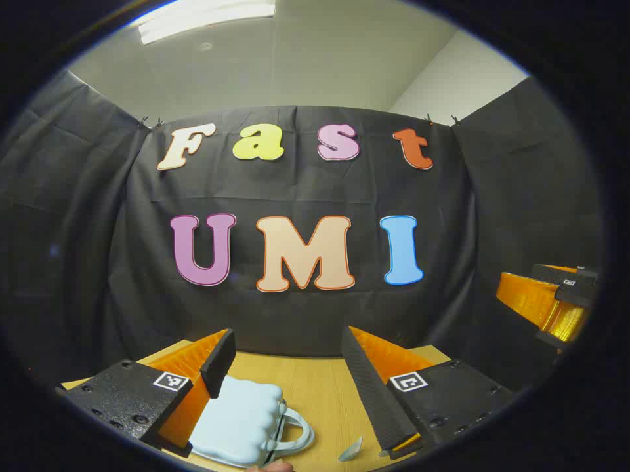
1. How far away does the table seen at (317, 393) sit from the point where this was shot? [centimeters] Return JSON.
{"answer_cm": 45.3}
2. Less than 100 centimetres from the camera: is that where point (186, 210) is? Return JSON.
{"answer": true}
3. depth from camera for point (449, 198)
[centimeters] Return JSON.
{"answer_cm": 76.2}
4. How far from the camera would you say point (169, 155) is? [centimeters] Return JSON.
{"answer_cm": 68.1}
5. Quick one: depth of point (432, 209)? [centimeters] Return JSON.
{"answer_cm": 74.9}
6. farther from camera: point (371, 141) or point (206, 311)? Return JSON.
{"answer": "point (371, 141)"}
7. Distance of point (220, 246) from the lens? [centimeters] Return JSON.
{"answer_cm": 65.9}
